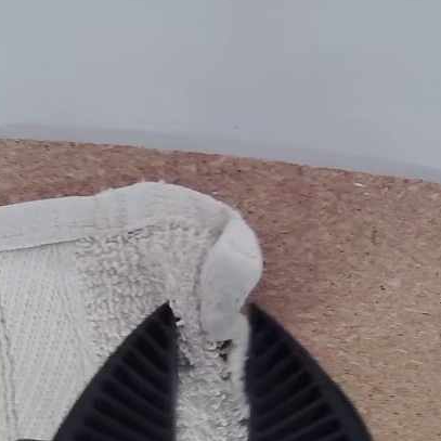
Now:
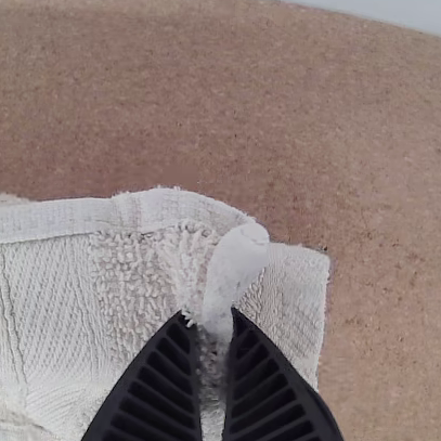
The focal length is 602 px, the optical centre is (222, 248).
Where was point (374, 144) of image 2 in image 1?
out of view
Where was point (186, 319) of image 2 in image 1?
moved
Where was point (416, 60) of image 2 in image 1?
out of view
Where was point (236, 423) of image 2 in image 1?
on the gripper
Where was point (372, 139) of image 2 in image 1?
out of view
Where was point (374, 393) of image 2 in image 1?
out of view
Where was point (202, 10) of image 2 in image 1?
[243, 215]
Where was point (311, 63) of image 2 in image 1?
out of view
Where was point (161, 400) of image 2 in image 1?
on the gripper
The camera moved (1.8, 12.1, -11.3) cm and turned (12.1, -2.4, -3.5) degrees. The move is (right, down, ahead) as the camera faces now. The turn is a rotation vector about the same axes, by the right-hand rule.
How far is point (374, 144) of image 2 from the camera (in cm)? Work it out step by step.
In image 1: out of view, so can't triangulate
Depth ≈ 22.5 cm
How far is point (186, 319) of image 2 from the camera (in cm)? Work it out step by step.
In image 1: it moved, so can't triangulate
Depth ≈ 14.7 cm
